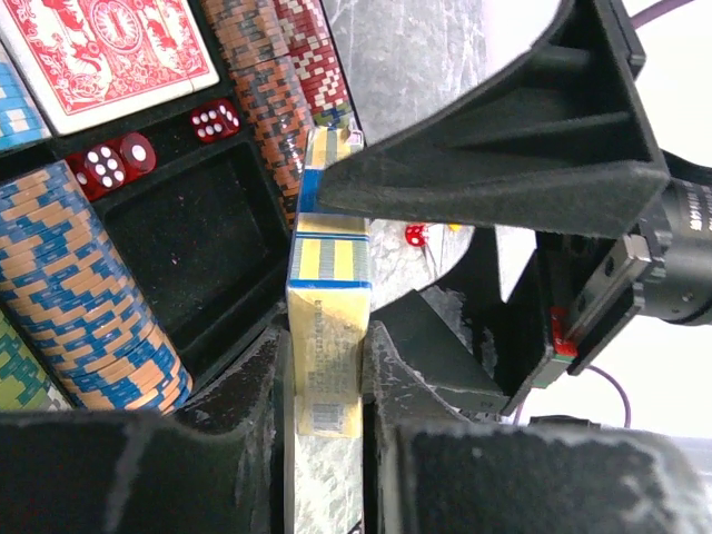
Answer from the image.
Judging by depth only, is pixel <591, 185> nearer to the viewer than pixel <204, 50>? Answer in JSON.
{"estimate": true}
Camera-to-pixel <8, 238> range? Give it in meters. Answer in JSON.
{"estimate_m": 0.146}
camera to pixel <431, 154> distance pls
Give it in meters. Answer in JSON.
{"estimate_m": 0.132}
